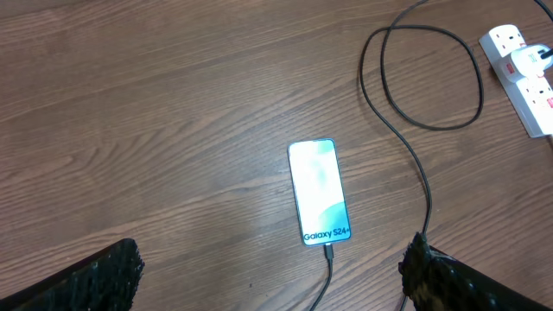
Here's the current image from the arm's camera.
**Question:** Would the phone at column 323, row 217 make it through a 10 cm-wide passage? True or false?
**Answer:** True.

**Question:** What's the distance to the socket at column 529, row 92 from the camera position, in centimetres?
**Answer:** Its depth is about 47.7 cm.

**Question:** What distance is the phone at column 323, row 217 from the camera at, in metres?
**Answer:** Approximately 0.427 m.

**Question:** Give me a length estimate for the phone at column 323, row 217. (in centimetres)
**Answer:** I'd guess 15.8 cm.

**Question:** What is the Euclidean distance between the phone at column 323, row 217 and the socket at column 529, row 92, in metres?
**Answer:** My estimate is 0.419 m.

